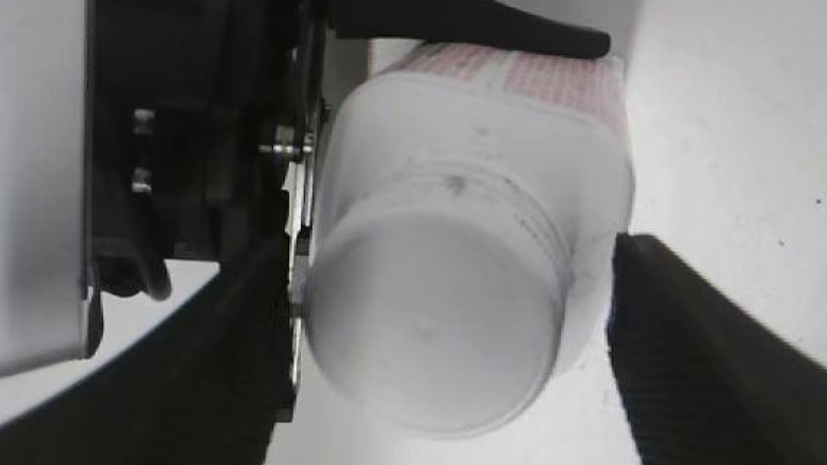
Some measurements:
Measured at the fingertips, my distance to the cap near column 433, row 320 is 0.021 meters.
